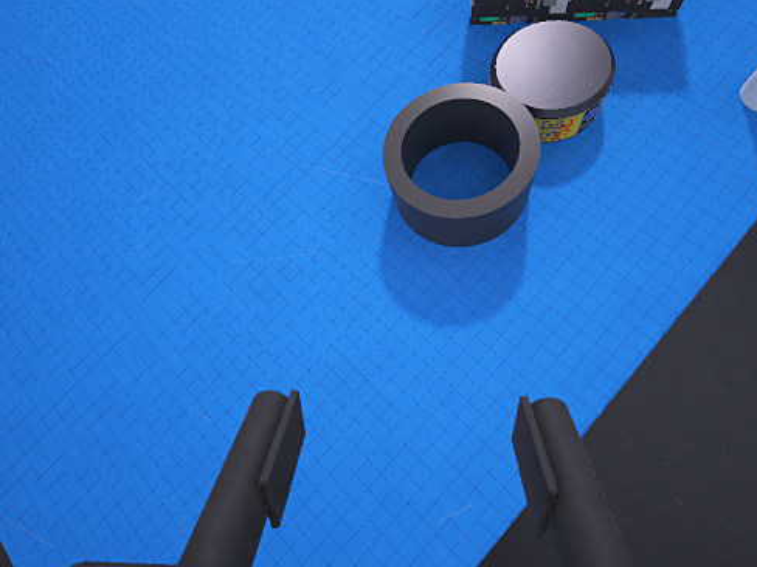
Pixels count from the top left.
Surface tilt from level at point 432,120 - 90°
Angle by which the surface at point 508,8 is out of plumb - 0°
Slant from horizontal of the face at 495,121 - 90°
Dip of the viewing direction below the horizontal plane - 70°
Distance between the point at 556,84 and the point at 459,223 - 5 inches
